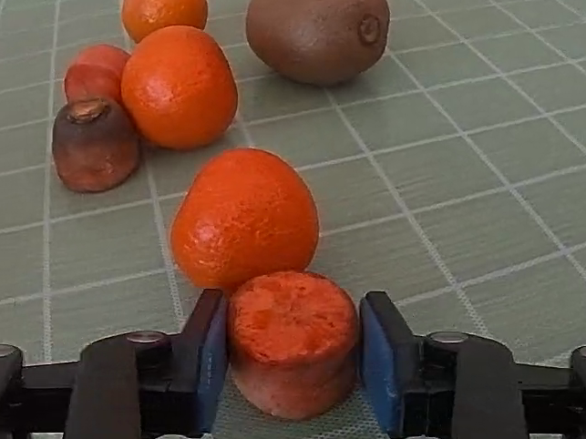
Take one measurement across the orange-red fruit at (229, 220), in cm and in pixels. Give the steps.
Actual size: about 3.6 cm
Edge pixels: (170, 238), (312, 196)
Apparent size = sqrt((312 - 170)^2 + (238 - 196)^2) = 148 px
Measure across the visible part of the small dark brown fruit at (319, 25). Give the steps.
Actual size: about 5.4 cm
Edge pixels: (246, 25), (388, 25)
Apparent size = 388 - 246 = 142 px
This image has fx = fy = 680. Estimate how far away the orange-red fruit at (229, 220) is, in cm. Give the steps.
Depth = focal length * actual size / apparent size = 680 * 3.6 / 148 = 16.5 cm
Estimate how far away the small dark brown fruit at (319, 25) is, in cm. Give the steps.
Depth = focal length * actual size / apparent size = 680 * 5.4 / 142 = 25.9 cm
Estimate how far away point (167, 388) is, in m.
0.095
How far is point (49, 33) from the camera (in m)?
0.329
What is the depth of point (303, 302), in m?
0.132
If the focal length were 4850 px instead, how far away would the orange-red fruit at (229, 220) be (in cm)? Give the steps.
Depth = focal length * actual size / apparent size = 4850 * 3.6 / 148 = 118.0 cm
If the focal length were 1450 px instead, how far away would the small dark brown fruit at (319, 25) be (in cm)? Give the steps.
Depth = focal length * actual size / apparent size = 1450 * 5.4 / 142 = 55.1 cm
